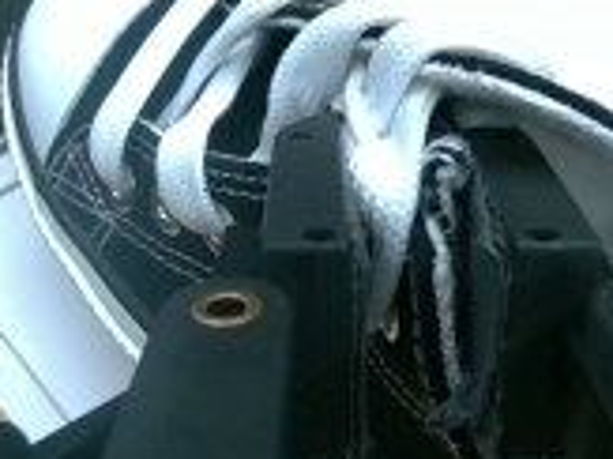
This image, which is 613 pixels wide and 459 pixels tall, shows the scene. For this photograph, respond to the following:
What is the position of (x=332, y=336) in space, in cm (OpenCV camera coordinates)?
(0.3, 1.1, 8.6)

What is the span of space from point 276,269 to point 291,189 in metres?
0.01

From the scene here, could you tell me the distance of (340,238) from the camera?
3.35 inches

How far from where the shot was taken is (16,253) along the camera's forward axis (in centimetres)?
21.4

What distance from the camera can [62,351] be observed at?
0.20m

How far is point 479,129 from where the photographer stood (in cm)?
11.2

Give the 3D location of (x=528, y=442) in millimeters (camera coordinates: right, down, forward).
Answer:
(24, 23, 89)

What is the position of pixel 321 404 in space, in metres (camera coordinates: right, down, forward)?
(0.002, 0.019, 0.089)

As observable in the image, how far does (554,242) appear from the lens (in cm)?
8.2

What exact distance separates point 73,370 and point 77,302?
1.8cm

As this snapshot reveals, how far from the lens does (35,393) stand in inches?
7.42

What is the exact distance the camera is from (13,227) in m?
0.22

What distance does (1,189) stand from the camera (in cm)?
22.7

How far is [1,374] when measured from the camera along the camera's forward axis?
0.630ft
